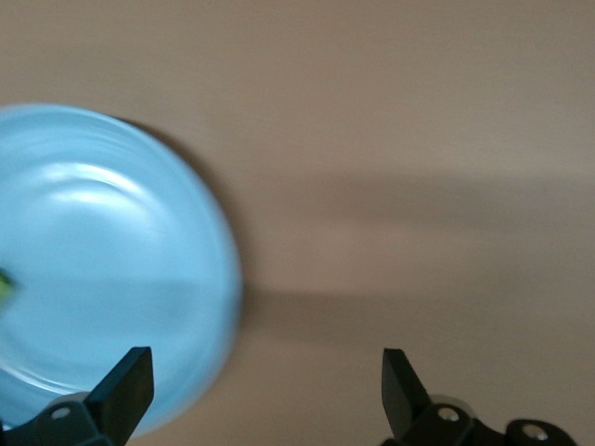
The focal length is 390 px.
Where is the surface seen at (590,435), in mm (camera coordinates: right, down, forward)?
(196, 142, 262)

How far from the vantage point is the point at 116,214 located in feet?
0.76

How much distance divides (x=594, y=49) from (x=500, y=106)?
62 mm

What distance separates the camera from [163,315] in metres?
0.24

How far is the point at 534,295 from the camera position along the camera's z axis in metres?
0.25

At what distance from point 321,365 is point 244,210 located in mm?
111

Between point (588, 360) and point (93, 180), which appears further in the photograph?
point (588, 360)

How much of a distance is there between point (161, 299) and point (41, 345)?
8.4 cm

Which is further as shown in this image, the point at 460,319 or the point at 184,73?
the point at 460,319

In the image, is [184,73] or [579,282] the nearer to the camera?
[184,73]

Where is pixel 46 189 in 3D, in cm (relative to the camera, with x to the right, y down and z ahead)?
(-15.0, -2.0, 22.8)

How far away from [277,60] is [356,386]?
0.687 ft

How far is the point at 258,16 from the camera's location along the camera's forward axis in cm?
22.3

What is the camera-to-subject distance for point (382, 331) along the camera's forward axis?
0.819ft

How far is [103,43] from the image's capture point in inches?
8.80

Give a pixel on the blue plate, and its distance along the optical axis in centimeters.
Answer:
[88,260], 23.5 centimeters

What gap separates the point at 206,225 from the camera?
8.73 inches

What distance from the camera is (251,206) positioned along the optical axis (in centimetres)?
23.7
